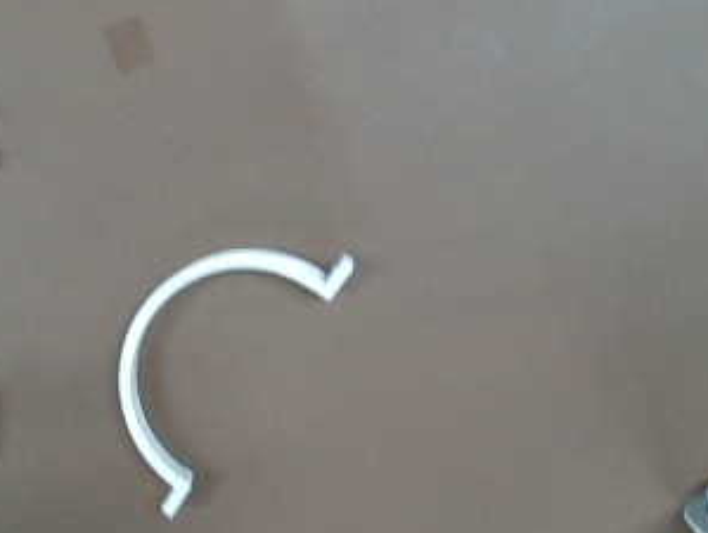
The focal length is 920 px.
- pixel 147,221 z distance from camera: 0.570 m
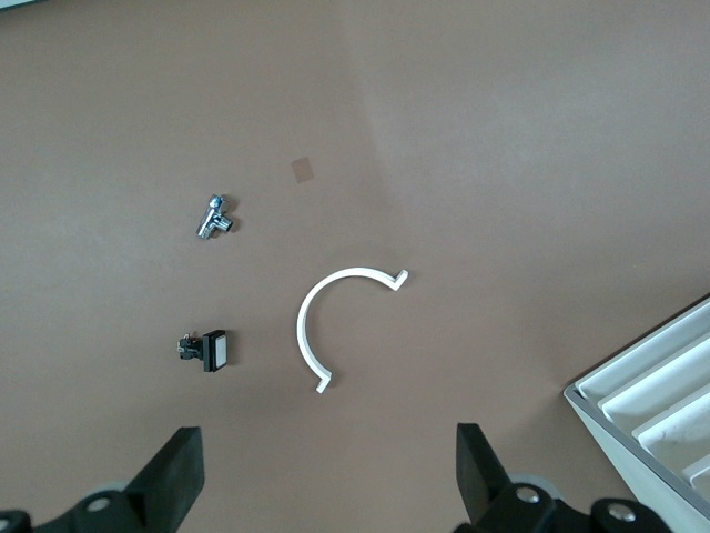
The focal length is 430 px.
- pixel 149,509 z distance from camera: 0.114 m
